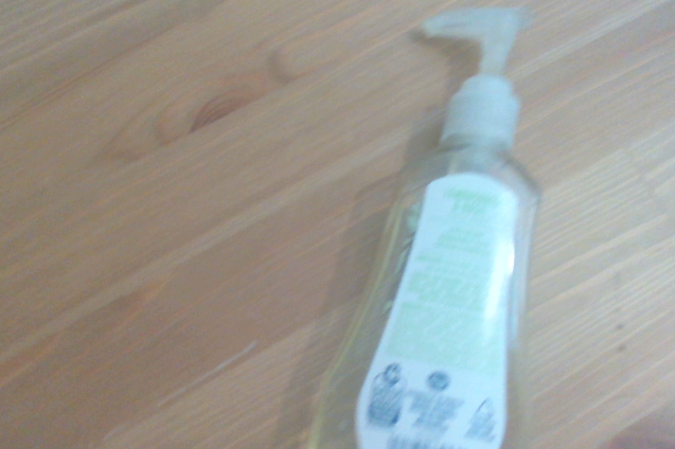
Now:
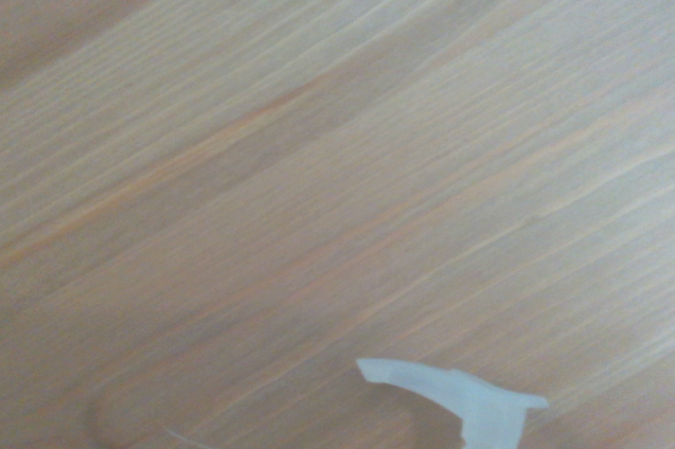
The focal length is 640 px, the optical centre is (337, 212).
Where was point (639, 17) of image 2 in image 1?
out of view
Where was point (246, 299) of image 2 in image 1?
[366, 1]
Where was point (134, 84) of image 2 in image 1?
out of view
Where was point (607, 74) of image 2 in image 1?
out of view
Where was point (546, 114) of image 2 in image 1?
out of view
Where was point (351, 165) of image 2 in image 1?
out of view
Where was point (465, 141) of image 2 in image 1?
out of view
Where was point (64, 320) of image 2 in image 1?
[254, 8]
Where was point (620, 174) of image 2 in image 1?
out of view
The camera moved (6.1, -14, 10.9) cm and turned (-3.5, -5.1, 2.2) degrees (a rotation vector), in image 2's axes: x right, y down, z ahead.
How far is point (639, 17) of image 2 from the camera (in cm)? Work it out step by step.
In image 1: out of view, so can't triangulate
Depth by eye ≈ 18.5 cm
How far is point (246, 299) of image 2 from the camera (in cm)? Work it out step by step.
In image 1: (366, 1)
Lens distortion: small
Without the rotation = (366, 1) rotated by (3.5, 5.1, -2.2) degrees = (416, -47)
Parallax in y = -47 - 299 = -346 px
Pixels from centre = -47 - 212 = -259 px
Depth = (focal length × move down - pixels from centre × move ahead) / parallax = (640 × (-14) - (-259) × 10.9) / (-346) = (-8960 - (-2823.1)) / (-346) = -6136.9 / (-346) = 17.7 cm
